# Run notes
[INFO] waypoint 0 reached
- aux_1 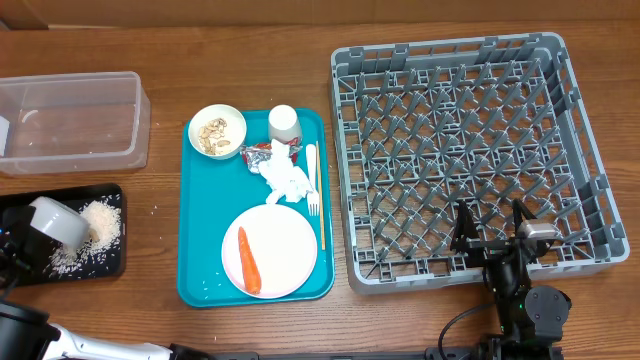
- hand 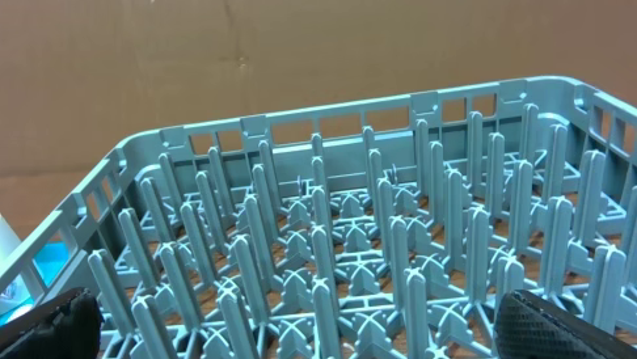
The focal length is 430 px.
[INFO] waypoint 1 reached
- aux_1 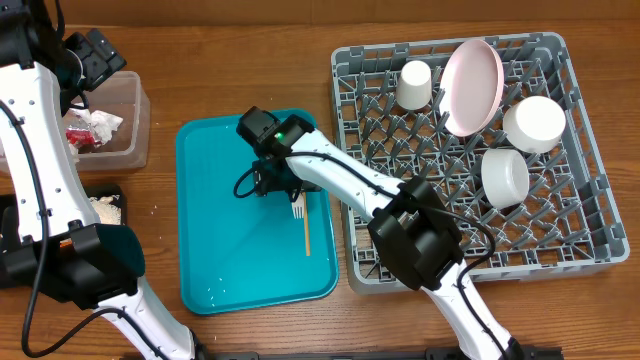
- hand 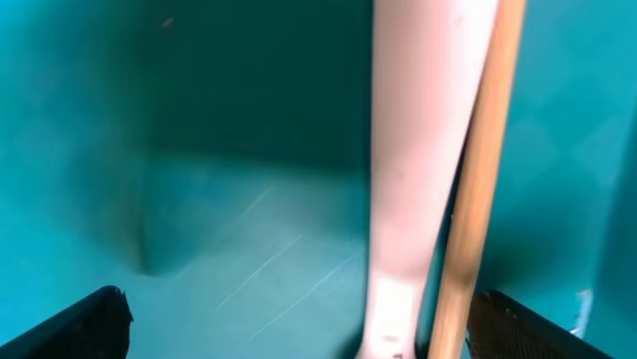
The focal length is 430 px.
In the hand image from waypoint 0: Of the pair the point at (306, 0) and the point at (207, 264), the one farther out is the point at (306, 0).
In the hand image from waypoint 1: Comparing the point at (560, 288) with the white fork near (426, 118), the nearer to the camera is the white fork near (426, 118).
